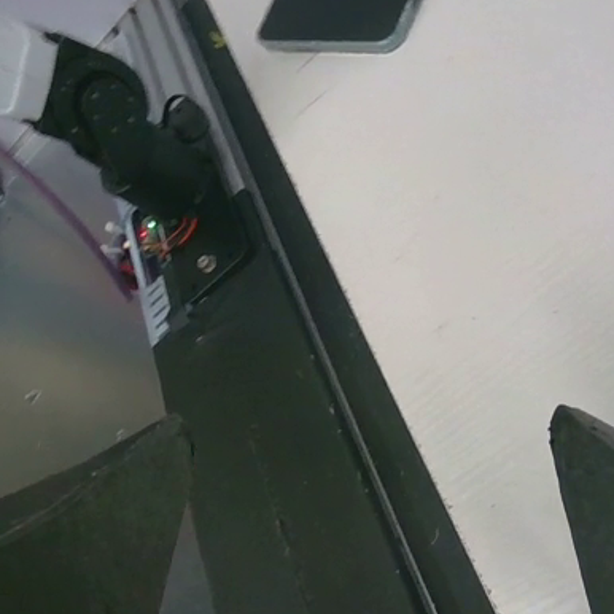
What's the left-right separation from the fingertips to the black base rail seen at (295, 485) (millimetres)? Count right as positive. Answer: -48
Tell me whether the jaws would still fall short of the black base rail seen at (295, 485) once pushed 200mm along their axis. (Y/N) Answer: N
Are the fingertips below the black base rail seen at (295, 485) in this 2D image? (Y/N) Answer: N
